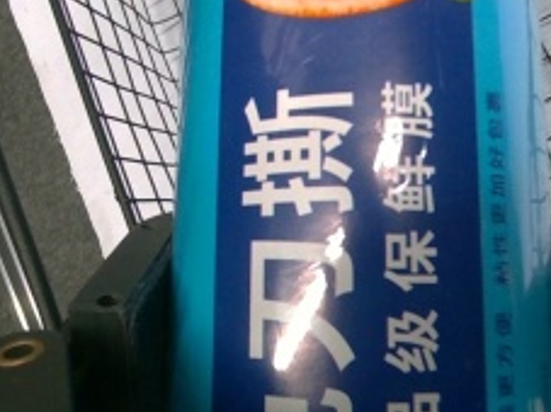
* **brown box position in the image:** not in this picture
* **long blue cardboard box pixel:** (x=362, y=241)
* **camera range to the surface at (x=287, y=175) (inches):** 2.6
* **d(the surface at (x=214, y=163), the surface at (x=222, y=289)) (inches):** 0.6
